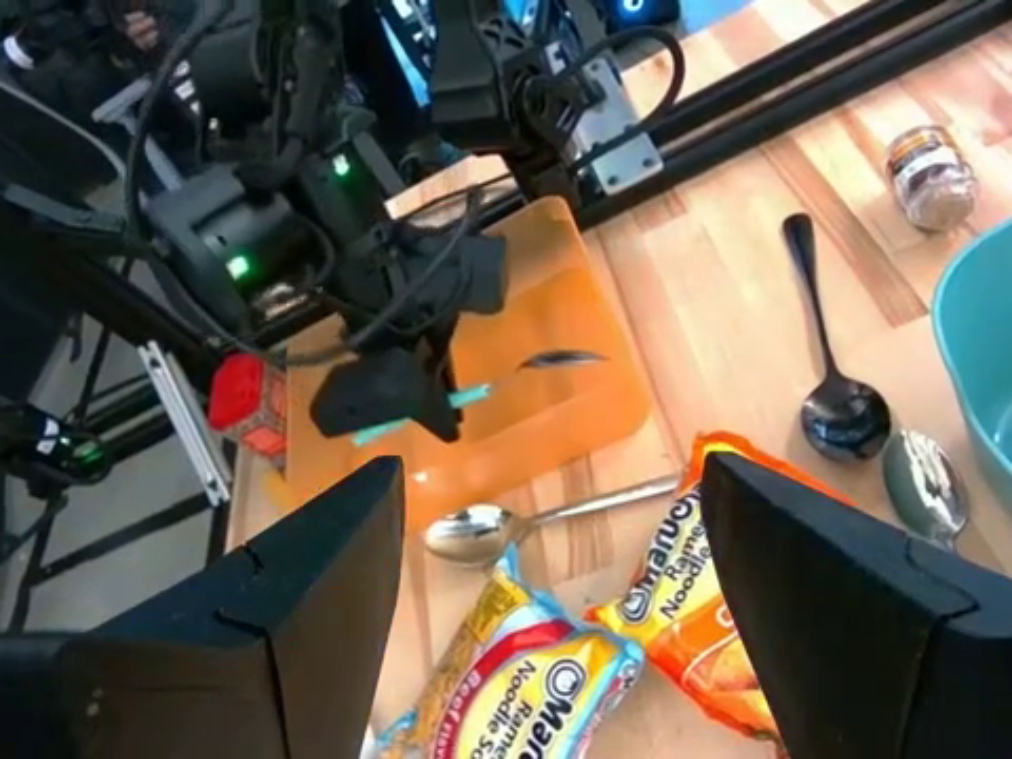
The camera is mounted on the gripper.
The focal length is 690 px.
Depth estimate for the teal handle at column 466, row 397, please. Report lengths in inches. Approximately 18.7in.
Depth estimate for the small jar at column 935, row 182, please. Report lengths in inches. Approximately 15.8in.
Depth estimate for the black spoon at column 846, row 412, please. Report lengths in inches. Approximately 14.6in.
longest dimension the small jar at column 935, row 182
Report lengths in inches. It comes to about 2.5in.
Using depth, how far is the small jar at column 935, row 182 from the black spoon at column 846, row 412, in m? Approximately 0.153m.
